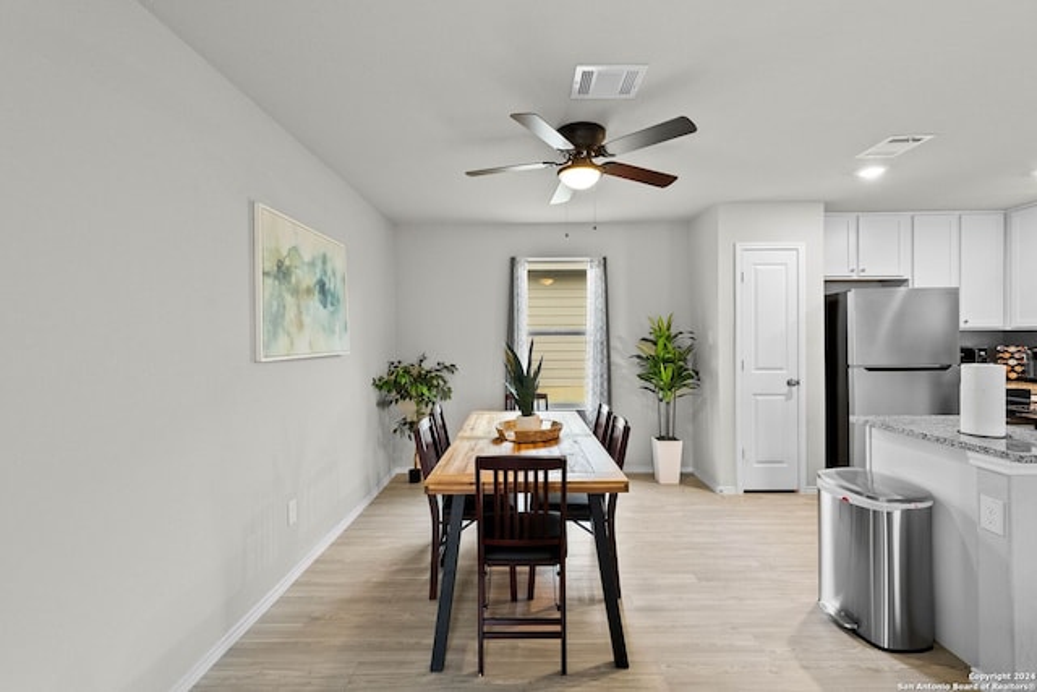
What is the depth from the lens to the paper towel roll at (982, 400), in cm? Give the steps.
Edges: (982, 363), (982, 437)
True size across the line of sight ≈ 30.2 cm
Apparent size = 437 − 363 = 74 px
Focal length ≈ 540 px
Depth = focal length × true size ÷ apparent size = 540 × 30.2 ÷ 74 = 220.4 cm
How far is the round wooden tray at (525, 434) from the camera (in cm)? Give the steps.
Edges: (496, 431), (561, 432)
True size across the line of sight ≈ 36.4 cm
Apparent size = √((561 − 496)² + (432 − 431)²) = 65 px
Depth = focal length × true size ÷ apparent size = 540 × 36.4 ÷ 65 = 302.4 cm
